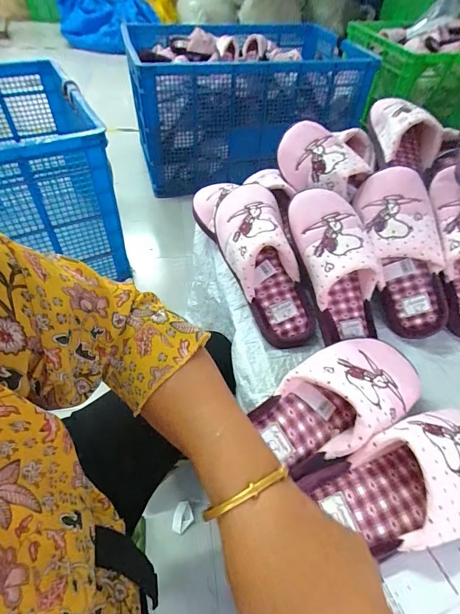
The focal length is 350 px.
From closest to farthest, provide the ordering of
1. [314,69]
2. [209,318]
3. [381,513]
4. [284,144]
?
[381,513] < [284,144] < [209,318] < [314,69]

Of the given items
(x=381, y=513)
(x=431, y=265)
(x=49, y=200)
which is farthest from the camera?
(x=49, y=200)

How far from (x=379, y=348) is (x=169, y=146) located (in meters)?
1.365

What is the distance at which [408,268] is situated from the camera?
1.588ft

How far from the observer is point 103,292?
0.276 m

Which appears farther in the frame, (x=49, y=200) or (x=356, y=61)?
(x=356, y=61)

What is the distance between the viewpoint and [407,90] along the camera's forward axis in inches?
67.46

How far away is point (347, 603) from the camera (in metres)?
0.167

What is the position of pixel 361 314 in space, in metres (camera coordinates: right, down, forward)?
(0.177, 0.010, 0.463)

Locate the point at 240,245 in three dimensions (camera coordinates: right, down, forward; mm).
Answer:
(13, -80, 452)

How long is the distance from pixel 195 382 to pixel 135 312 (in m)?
0.081

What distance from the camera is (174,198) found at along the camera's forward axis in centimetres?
160.3

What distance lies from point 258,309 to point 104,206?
0.715 meters

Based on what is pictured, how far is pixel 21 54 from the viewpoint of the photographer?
6.478ft

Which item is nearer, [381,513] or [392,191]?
[381,513]

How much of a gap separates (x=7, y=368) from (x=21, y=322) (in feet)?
0.090

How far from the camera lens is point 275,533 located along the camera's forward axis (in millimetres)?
190

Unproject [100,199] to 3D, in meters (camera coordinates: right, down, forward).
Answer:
(-0.364, -0.303, 0.973)

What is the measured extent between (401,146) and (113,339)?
56.1 cm

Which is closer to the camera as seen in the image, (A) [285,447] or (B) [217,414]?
(B) [217,414]

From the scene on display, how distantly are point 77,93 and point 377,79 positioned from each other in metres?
1.528

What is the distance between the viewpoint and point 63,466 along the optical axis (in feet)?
0.760

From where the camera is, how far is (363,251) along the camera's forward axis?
42.6 cm
